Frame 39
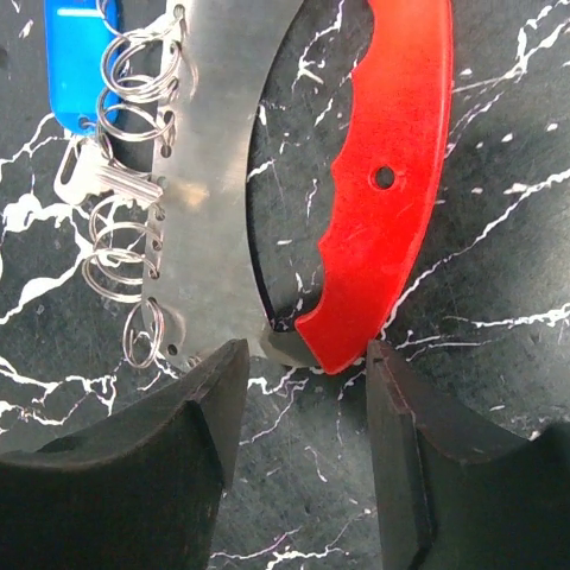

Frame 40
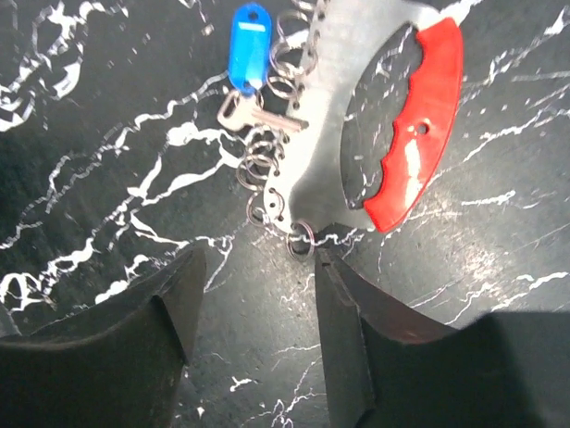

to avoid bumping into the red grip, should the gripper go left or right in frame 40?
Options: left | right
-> left
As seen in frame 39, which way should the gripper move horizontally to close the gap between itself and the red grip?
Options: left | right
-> right
